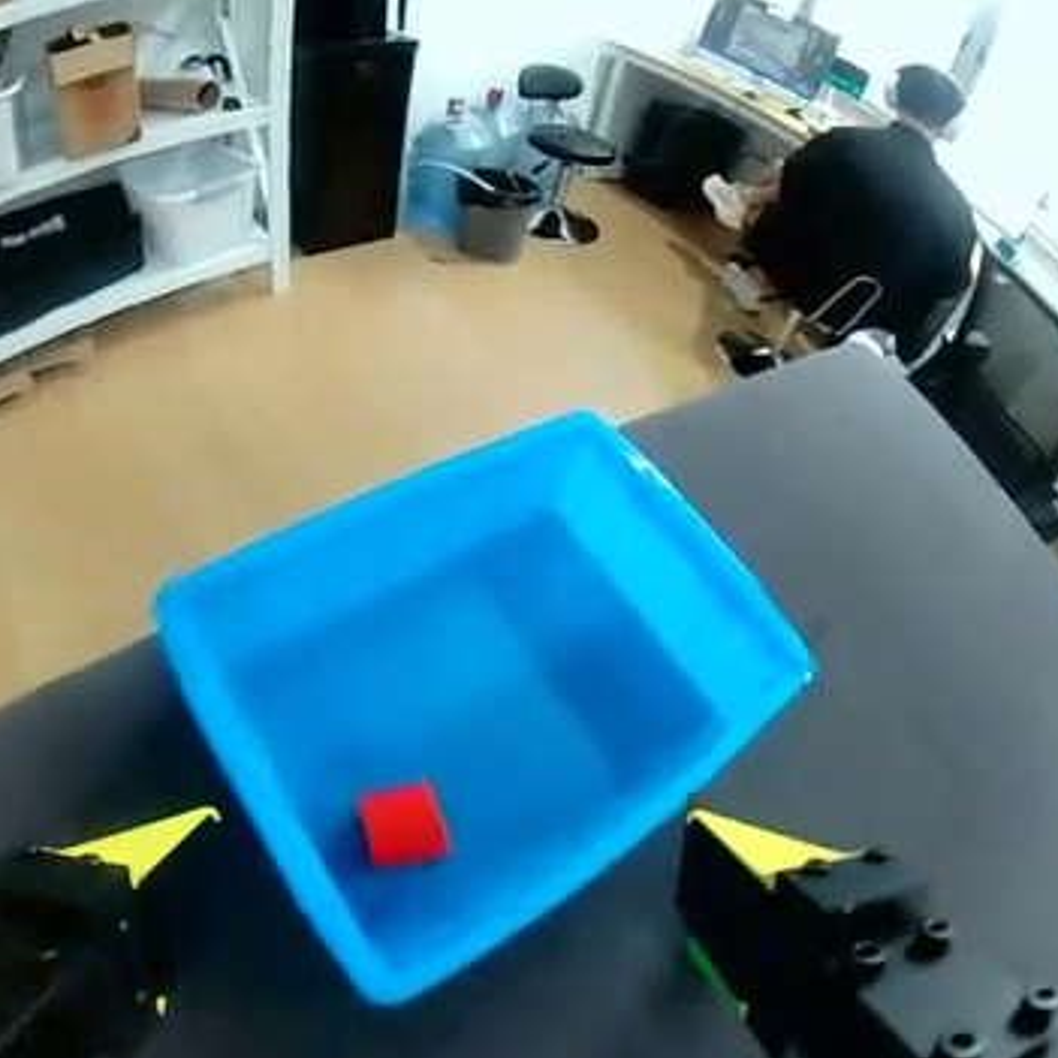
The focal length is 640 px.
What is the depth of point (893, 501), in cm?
42.6
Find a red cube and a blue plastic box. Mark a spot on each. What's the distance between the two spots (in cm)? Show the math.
Red cube: pixel (405, 830), depth ≈ 22.5 cm
Blue plastic box: pixel (519, 628), depth ≈ 31.3 cm
Offset in the image plane ≈ 8.7 cm
Depth offset = 31.3 − 22.5 = 8.8 cm
Straight-line distance = √(offset in the image plane² + depth offset²) = √(8.7² + 8.8²) = 12.4 cm
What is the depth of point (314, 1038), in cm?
20.7
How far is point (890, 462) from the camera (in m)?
0.45
